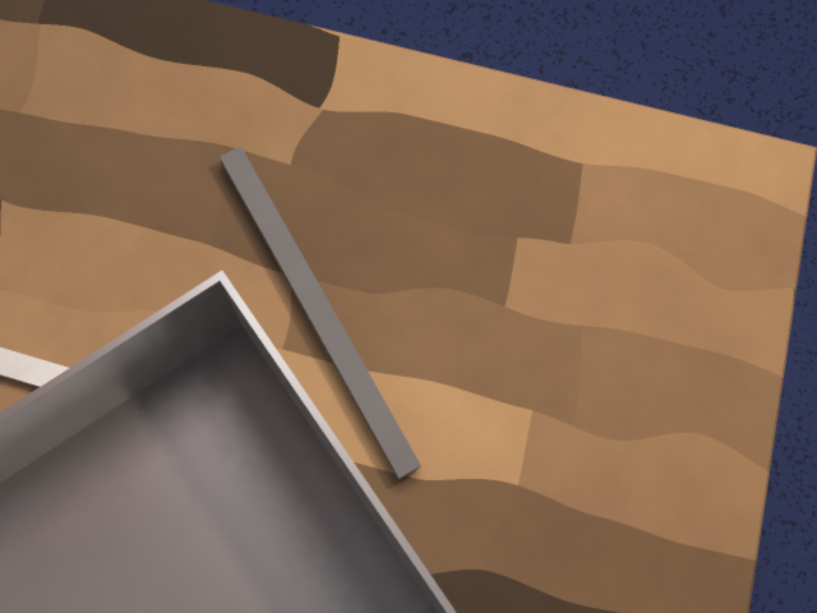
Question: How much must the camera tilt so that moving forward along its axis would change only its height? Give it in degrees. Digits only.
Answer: 14

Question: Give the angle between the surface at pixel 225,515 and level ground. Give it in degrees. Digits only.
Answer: 0

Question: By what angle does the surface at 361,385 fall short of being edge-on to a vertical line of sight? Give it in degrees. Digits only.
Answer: 90

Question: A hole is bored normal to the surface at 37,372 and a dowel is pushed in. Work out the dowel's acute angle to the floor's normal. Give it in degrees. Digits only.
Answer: 0

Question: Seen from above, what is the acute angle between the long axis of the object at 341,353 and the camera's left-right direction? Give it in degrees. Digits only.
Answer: 60

